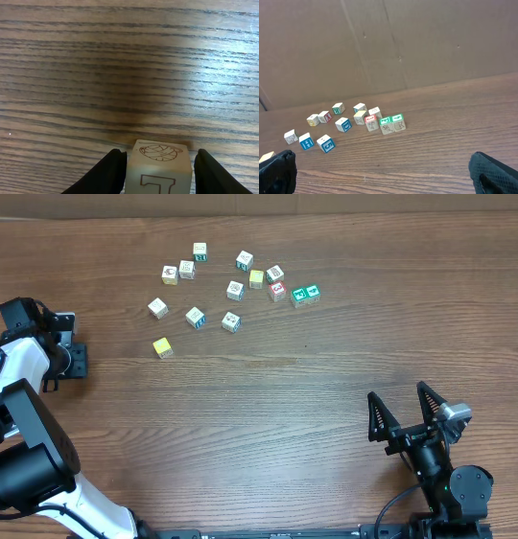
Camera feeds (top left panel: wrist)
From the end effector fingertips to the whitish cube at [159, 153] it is 0.6cm.
